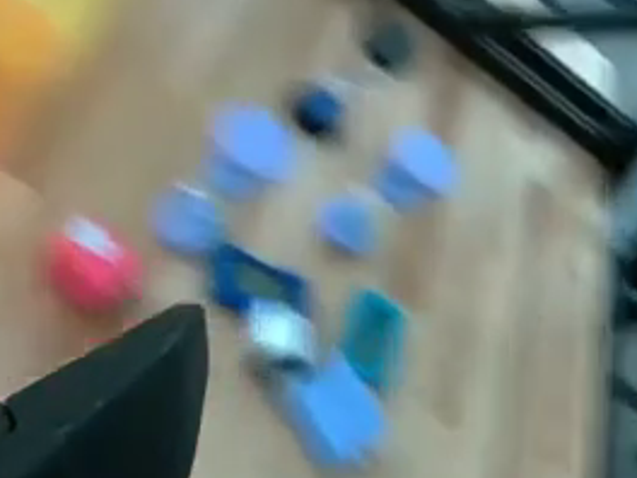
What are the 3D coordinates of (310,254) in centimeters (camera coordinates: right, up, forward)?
(-0.5, -1.0, 53.6)

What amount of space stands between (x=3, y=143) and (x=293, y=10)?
279 millimetres

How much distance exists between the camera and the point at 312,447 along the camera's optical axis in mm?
465

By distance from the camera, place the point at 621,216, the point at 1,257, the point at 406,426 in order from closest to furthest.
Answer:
the point at 1,257, the point at 406,426, the point at 621,216

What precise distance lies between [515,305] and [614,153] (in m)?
0.26

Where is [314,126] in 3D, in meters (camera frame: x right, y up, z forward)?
(-0.002, 0.085, 0.587)

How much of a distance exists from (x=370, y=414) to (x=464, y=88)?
369 mm

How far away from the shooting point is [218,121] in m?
0.54

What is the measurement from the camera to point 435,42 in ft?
2.40

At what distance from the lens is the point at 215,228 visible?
50.0 centimetres

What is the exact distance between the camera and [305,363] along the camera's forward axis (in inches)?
18.38

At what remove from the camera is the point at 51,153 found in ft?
1.52

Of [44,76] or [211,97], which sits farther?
[211,97]

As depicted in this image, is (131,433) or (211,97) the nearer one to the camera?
(131,433)

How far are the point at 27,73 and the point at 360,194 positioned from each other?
0.24m

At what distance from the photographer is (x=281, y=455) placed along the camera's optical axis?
46.0cm

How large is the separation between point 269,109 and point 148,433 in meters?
0.50

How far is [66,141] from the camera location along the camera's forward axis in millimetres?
472

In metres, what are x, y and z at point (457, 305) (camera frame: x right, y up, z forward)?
(0.106, -0.050, 0.593)

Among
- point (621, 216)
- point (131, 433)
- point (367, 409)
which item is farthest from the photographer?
point (621, 216)

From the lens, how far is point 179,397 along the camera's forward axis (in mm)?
94

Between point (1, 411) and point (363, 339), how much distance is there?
17.75 inches

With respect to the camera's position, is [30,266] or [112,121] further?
[112,121]
